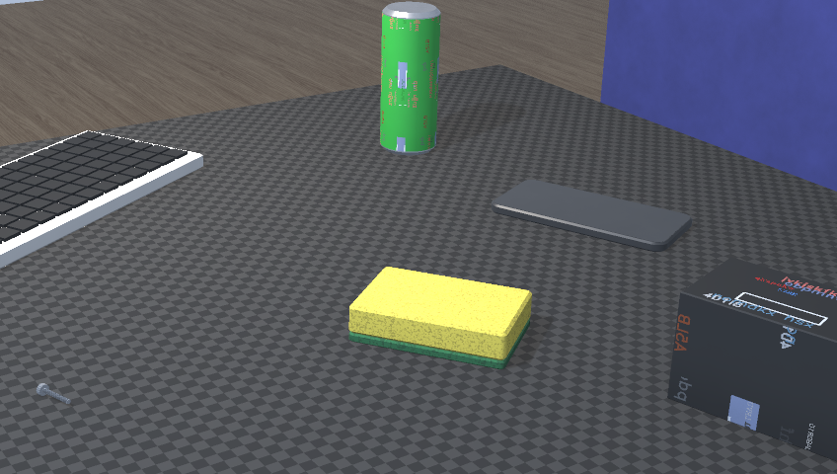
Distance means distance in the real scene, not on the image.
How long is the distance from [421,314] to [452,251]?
0.165m

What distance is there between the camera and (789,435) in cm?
71.1

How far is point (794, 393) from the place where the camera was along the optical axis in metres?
0.701

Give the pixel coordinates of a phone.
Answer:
[593,214]

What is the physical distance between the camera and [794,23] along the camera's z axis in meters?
1.317

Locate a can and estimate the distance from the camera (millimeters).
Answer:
(410, 77), 1121 millimeters

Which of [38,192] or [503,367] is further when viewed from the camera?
[38,192]

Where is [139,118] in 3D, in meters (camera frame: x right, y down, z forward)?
(-0.833, -0.353, 3.705)

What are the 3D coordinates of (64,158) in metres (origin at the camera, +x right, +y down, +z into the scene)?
(-0.306, -0.068, 1.071)

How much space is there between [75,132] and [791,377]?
3135mm

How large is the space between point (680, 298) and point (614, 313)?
0.443 ft

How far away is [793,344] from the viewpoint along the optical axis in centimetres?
69.3

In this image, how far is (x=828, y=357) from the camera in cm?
68.2

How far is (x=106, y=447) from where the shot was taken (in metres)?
0.691

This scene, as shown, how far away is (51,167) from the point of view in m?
1.054

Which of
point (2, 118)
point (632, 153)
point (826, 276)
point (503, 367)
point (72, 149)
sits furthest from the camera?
point (2, 118)

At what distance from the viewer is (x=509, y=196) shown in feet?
3.420

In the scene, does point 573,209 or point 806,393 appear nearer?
point 806,393

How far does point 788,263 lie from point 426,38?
376 mm
